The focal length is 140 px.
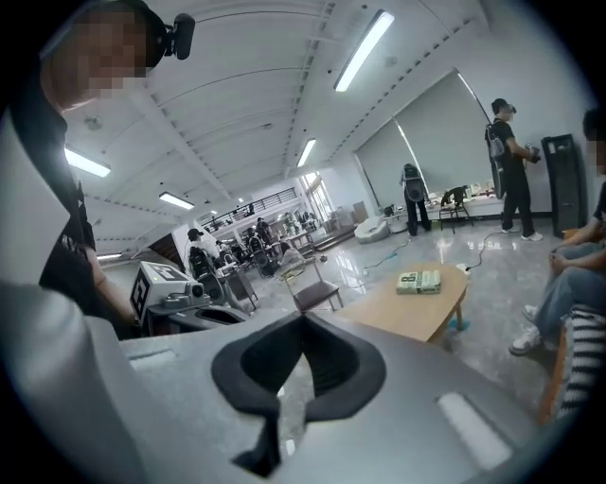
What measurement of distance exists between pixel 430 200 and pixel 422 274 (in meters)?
2.939

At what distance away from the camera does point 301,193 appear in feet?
15.360

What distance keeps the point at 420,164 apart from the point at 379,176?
1.421 meters

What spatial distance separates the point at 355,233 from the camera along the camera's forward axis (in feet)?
12.435

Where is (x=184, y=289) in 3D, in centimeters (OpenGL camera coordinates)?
(-16.9, -7.1, -15.9)

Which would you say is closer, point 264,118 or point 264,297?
point 264,118

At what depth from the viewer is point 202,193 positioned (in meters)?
3.275

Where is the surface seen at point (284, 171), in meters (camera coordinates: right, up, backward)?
(-0.634, 2.171, -4.279)

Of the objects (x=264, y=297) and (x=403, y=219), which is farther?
(x=403, y=219)

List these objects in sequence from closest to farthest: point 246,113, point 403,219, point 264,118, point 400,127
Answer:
1. point 246,113
2. point 264,118
3. point 400,127
4. point 403,219

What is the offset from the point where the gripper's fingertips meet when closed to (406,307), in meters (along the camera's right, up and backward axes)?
(0.539, -0.303, -0.501)

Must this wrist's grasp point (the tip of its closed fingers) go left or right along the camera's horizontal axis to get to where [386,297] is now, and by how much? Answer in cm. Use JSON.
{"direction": "right", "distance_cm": 50.6}

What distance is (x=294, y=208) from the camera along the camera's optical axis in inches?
186.90

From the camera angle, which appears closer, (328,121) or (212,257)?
(212,257)

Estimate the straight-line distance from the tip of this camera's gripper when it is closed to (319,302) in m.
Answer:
1.168

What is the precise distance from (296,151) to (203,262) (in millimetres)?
3365

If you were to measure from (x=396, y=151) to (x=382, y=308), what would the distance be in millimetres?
3860

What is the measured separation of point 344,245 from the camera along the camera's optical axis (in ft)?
14.061

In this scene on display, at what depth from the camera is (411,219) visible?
2568 mm

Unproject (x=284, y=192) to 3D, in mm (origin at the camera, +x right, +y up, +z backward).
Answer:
(-672, 1594, -4663)

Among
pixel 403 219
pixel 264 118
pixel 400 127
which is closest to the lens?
pixel 264 118

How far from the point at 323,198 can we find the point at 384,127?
2.804 metres

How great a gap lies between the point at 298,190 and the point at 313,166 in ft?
3.356

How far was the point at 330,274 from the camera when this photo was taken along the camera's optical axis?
2.681 metres

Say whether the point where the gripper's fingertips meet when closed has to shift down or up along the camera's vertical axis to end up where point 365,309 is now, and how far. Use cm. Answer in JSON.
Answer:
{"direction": "down", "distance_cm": 35.9}

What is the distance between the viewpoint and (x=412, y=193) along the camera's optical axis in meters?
2.254

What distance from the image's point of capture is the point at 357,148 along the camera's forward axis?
390.9 centimetres
